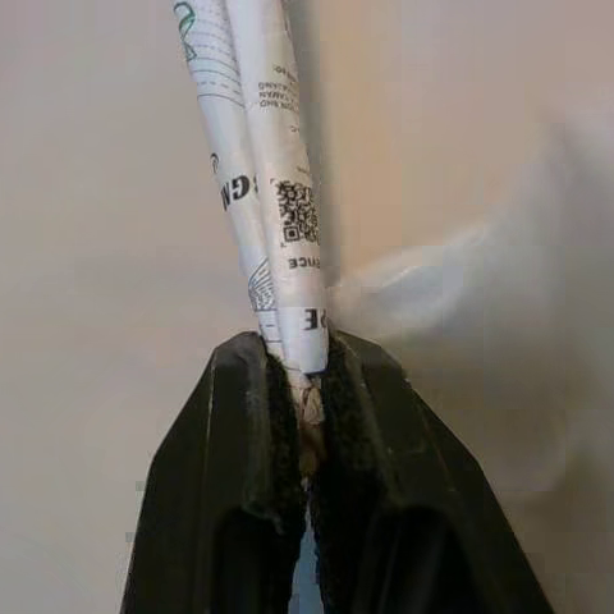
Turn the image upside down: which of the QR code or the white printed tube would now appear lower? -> The white printed tube.
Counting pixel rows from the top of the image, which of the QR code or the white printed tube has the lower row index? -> The white printed tube.
